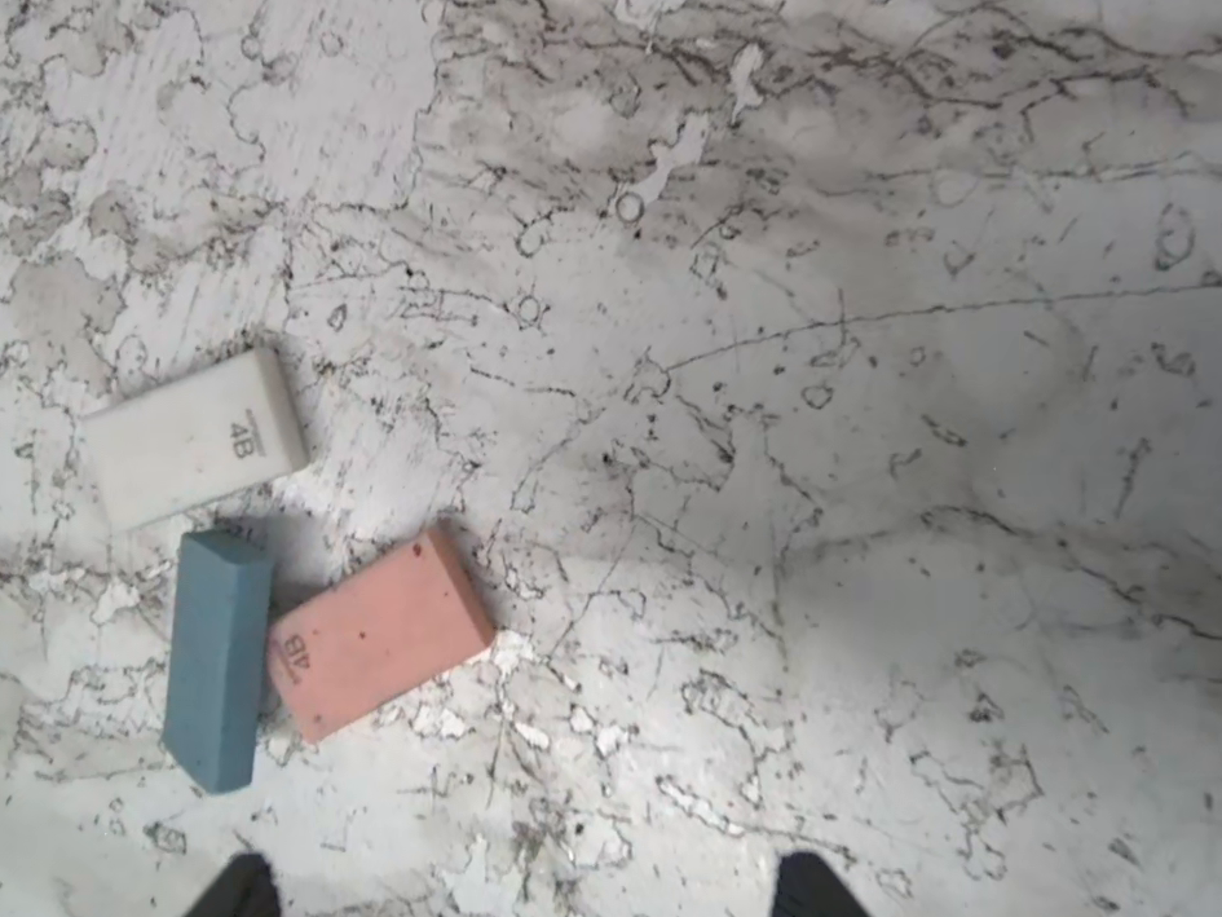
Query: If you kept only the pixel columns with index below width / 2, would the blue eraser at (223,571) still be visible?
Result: yes
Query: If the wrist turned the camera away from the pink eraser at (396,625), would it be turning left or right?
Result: right
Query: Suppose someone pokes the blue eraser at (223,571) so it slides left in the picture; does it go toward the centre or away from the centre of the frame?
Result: away from the centre
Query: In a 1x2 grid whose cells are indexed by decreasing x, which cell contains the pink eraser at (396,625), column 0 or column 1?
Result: column 1
